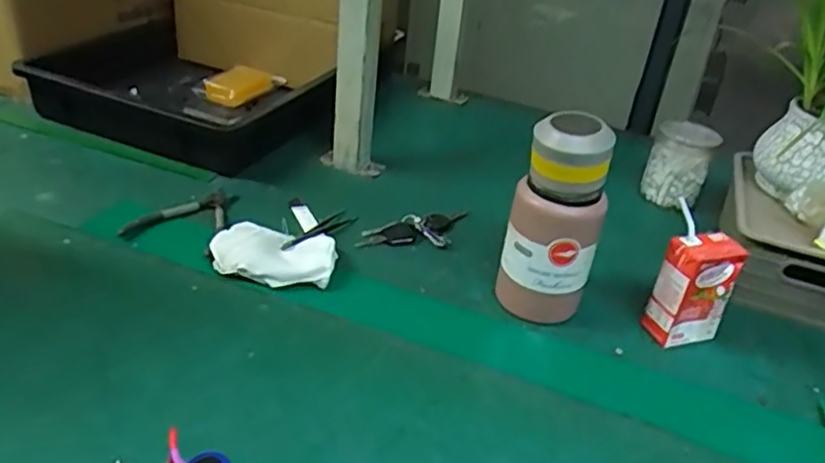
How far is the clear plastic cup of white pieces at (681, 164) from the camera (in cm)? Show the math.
Edges: (696, 122), (658, 205)
Real size ≈ 12.7 cm
Size in the image = √((696 - 658)² + (205 - 122)²) = 91 px
Focal length ≈ 660 px
Depth = focal length × real size / size in the image = 660 × 12.7 / 91 = 92.1 cm
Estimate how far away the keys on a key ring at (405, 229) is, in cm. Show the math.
Edges: (354, 245), (468, 212)
Real size ≈ 14.2 cm
Size in the image = √((468 - 354)² + (245 - 212)²) = 119 px
Depth = focal length × real size / size in the image = 660 × 14.2 / 119 = 78.8 cm
